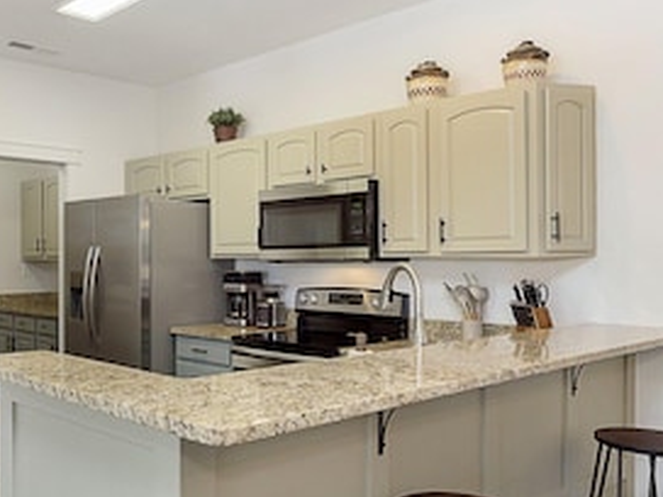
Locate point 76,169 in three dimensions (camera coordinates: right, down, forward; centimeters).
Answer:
(-189, -59, 478)

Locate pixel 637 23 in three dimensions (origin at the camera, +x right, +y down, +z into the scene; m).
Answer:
(1.24, -0.96, 3.30)

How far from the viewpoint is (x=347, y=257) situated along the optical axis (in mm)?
3788

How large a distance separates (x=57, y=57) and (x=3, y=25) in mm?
689

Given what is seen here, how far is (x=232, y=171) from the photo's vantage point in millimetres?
4392

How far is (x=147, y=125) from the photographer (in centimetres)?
532

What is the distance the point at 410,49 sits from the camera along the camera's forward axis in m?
3.97

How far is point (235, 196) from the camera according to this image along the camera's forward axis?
4370mm

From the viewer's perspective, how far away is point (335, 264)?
173 inches

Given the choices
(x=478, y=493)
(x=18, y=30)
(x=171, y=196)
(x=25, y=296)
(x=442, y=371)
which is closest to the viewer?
(x=442, y=371)

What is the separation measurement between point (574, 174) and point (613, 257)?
1.34 feet

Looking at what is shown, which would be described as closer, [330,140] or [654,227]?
[654,227]

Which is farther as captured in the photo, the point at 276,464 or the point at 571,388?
the point at 571,388

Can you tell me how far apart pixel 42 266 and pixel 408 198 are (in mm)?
3977

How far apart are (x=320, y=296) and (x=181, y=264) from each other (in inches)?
36.0

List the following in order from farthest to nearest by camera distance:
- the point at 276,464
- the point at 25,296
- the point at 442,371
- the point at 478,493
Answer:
the point at 25,296 → the point at 478,493 → the point at 442,371 → the point at 276,464

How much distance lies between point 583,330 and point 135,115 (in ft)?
11.6

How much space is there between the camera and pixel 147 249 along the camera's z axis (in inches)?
165

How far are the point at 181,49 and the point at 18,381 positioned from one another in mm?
3291

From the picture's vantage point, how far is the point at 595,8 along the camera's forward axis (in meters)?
3.40

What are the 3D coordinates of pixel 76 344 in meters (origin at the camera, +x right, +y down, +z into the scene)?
(-1.78, 0.68, 4.52)

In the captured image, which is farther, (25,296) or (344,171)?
(25,296)

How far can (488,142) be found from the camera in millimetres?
3301
